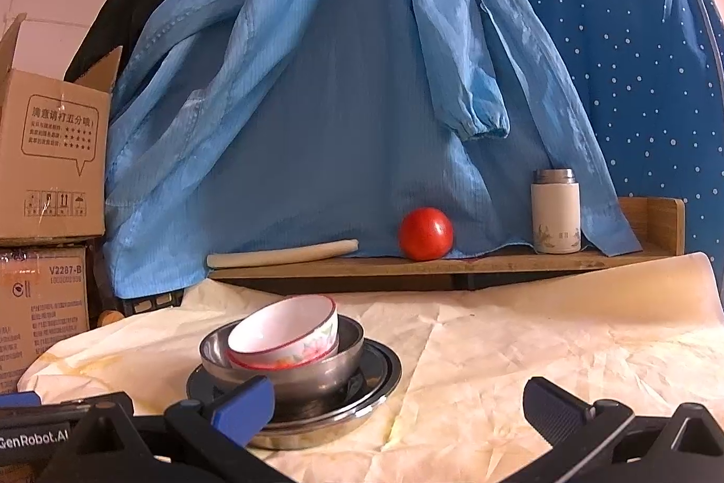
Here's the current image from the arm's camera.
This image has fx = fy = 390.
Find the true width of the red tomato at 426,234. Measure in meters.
Around 0.069 meters across.

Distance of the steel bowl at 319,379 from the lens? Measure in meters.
It's roughly 0.246 meters from the lens.

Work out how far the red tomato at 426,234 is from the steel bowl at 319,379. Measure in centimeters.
About 28.3 centimeters.

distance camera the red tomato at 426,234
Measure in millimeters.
Close to 484 millimeters.

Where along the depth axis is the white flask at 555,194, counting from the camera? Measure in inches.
Looks like 18.0 inches.

